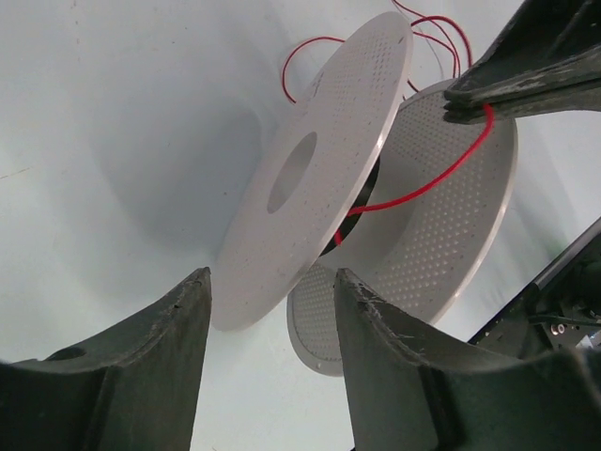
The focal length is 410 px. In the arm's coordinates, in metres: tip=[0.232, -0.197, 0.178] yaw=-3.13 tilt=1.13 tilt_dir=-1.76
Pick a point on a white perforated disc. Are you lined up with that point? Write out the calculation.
White perforated disc: at (319, 157)
Where the gripper would land, going straight down: (189, 298)
Offset right in the picture ≈ 0.032 m
Offset up in the picture ≈ 0.059 m
Picture right, in the arm's axes = (cos(yaw), sin(yaw)) = (cos(-3.13), sin(-3.13)) = (-1.000, -0.012)
Picture up, in the arm's axes = (-sin(yaw), cos(yaw)) = (0.012, -1.000)
Move = offset right × picture right + offset up × picture up = 0.032 × (-1.000, -0.012) + 0.059 × (0.012, -1.000) = (-0.031, -0.059) m
Goal = tip + move = (0.232, -0.197) + (-0.031, -0.059) = (0.201, -0.256) m
Length of the move = √((-0.031)² + (-0.059)²) = 0.067 m
Lined up (within 0.02 m)? 0.067 ≥ 0.02, so no
